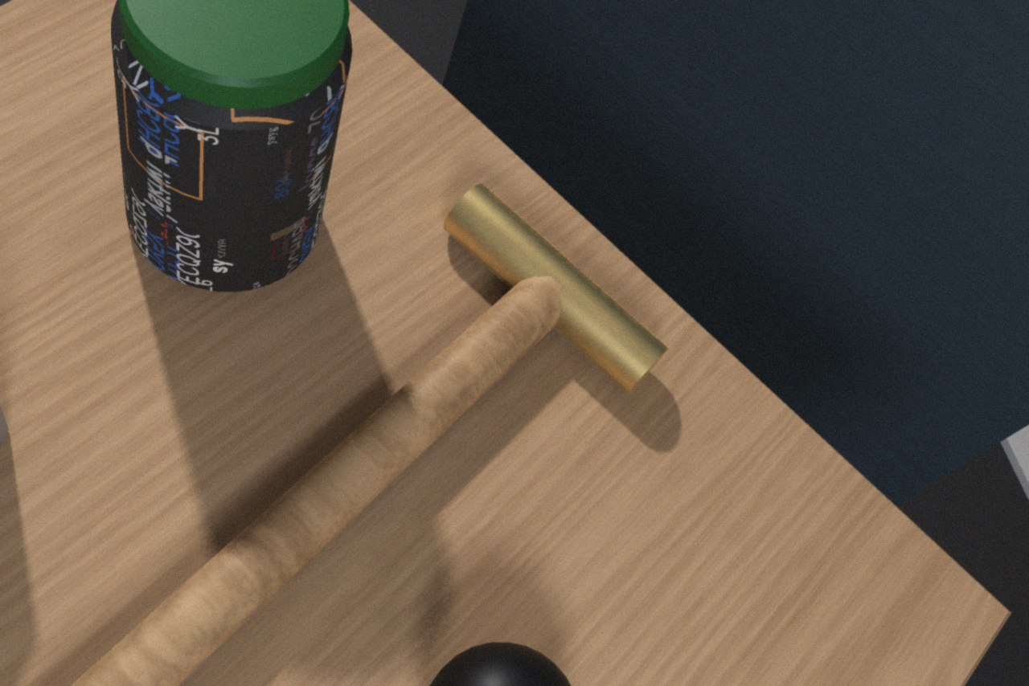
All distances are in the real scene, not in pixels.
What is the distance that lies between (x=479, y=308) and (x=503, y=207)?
0.149ft

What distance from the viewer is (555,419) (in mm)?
486

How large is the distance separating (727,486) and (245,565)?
8.23 inches

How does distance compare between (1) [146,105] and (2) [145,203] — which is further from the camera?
(2) [145,203]

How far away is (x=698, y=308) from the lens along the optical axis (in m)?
0.952

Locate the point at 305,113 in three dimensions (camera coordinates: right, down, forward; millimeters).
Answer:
(-71, -77, 383)

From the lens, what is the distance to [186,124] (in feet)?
1.226

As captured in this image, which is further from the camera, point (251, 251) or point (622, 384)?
point (622, 384)

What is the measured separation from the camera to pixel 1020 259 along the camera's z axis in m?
0.709

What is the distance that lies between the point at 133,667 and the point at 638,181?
0.625 m

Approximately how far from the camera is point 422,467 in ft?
1.513

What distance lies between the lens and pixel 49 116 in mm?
491

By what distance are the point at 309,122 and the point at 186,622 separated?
0.176 meters

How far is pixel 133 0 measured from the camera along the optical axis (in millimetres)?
363

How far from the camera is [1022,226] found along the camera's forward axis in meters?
0.693

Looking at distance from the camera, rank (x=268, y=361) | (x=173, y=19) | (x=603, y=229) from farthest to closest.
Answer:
1. (x=603, y=229)
2. (x=268, y=361)
3. (x=173, y=19)

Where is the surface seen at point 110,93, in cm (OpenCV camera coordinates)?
(-17.9, -11.1, 50.4)
